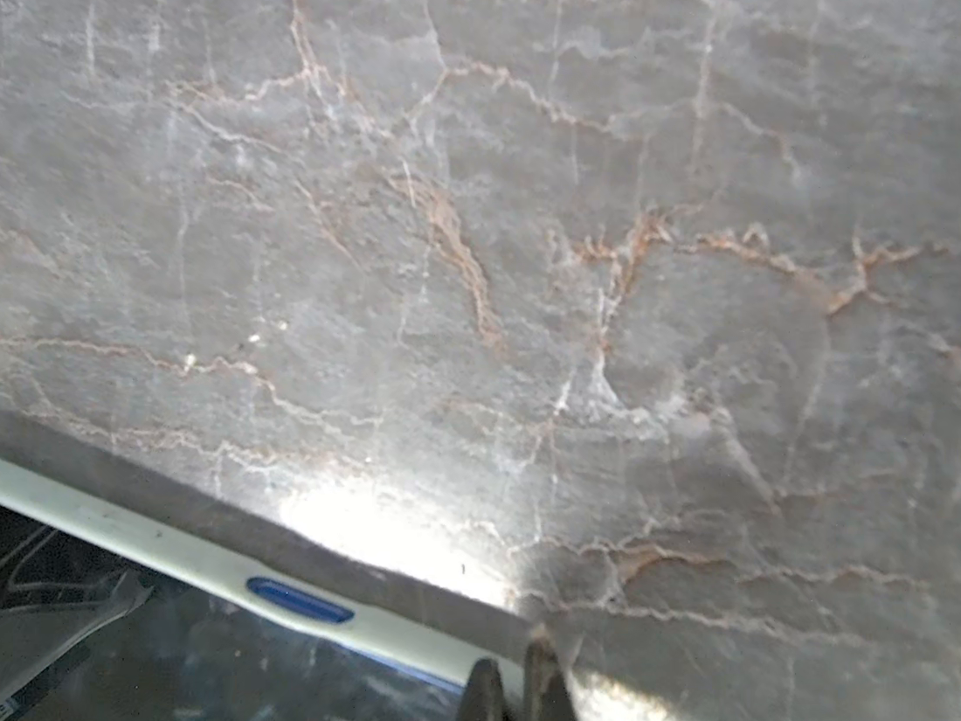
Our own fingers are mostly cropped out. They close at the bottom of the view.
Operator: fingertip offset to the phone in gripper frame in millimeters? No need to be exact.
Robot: 70 mm left / 31 mm down / 19 mm forward
